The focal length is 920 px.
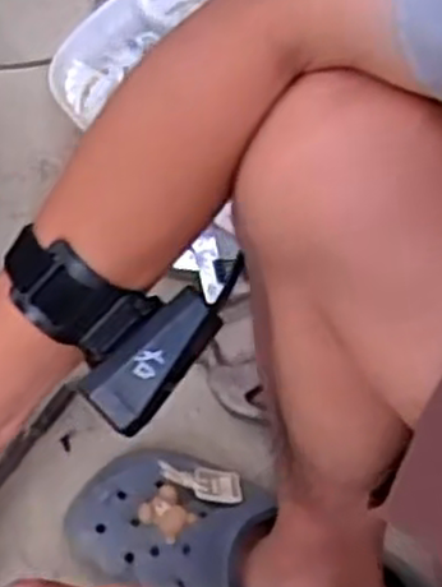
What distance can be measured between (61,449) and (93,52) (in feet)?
1.46

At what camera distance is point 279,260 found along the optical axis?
388 millimetres

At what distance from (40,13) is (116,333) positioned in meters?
0.74

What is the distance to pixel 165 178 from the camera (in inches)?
15.34

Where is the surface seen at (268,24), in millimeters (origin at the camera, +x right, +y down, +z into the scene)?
(19, -107, 360)

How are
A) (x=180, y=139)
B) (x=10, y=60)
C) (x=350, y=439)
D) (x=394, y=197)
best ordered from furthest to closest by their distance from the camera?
(x=10, y=60) > (x=350, y=439) > (x=180, y=139) > (x=394, y=197)

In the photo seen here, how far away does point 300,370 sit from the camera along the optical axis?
0.44 metres

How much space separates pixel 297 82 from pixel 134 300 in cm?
12.6

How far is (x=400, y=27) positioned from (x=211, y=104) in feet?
0.29

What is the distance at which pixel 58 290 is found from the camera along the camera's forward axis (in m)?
0.40

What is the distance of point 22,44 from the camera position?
1.03 metres

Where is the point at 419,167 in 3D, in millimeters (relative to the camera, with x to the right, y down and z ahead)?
(73, -46, 335)

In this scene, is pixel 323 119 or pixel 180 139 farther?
pixel 180 139

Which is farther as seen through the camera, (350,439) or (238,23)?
(350,439)

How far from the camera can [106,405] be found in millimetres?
414

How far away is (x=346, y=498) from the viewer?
0.51 meters

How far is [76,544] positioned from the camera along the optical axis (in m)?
0.69

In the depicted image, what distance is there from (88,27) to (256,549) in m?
0.59

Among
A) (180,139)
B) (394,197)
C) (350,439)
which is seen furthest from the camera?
(350,439)

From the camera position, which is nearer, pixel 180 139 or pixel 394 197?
pixel 394 197

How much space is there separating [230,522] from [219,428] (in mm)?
114

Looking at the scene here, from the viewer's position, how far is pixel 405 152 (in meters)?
0.34

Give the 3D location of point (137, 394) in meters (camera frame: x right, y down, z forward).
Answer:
(-0.037, 0.044, 0.414)
